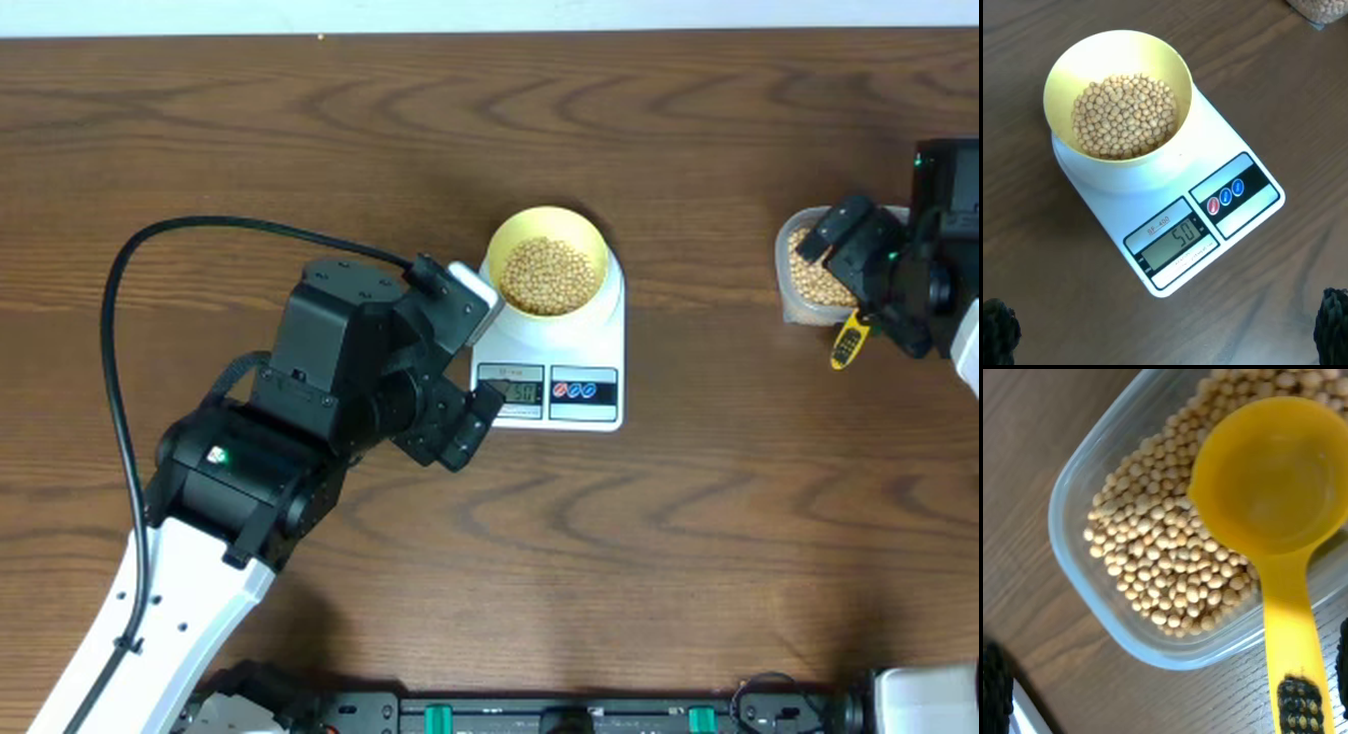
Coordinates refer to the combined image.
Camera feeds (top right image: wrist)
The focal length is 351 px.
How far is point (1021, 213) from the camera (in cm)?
33.4
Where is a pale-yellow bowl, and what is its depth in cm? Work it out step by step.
Pixel: (1061, 80)
Endpoints: (1045, 94), (1191, 99)
Size in the image = √((1191 - 1045)² + (99 - 94)²) = 146 px
Actual size ≈ 11.8 cm
Depth = focal length · actual size / size in the image = 351 · 11.8 / 146 = 28.4 cm
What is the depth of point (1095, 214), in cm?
31.0
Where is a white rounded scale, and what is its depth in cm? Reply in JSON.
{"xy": [1234, 134], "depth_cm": 33.4}
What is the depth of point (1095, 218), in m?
0.333
